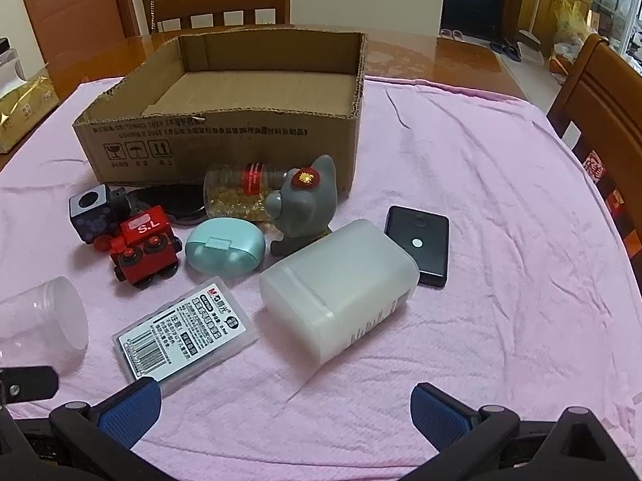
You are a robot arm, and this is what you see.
> Could a parallel gripper set to 7 cm close around the teal case?
yes
> Planning a pinch grasp on the white frosted container at (333, 290): how wide is it, in cm? Digits only.
8.5
> In three-dimensional space, how far apart are the teal case at (226, 248) and the cardboard box at (275, 97), in cm? Digits only.
23.9
